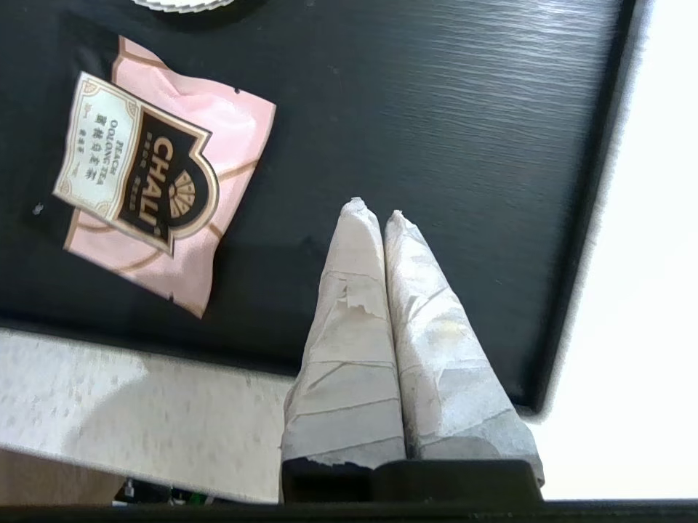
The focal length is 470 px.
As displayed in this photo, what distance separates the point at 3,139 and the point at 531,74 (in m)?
0.203

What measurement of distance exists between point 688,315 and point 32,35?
10.82 inches

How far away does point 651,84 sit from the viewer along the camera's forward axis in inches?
6.66

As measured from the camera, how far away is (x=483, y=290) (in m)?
0.186

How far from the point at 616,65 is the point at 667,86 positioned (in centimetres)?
2.2

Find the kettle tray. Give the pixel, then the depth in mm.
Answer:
[455, 110], 172 mm

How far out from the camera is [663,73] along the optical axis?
0.168 meters

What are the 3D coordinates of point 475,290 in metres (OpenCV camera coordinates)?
(0.050, 0.011, 0.186)

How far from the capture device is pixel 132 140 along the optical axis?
6.93 inches

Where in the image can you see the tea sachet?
(162,179)

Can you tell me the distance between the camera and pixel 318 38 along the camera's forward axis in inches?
6.63

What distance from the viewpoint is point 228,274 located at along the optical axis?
0.189 meters

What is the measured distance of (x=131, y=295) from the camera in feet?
0.634

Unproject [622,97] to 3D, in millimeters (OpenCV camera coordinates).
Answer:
(98, -59, 169)

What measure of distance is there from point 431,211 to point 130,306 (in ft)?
0.425

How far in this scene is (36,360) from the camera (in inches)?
8.16
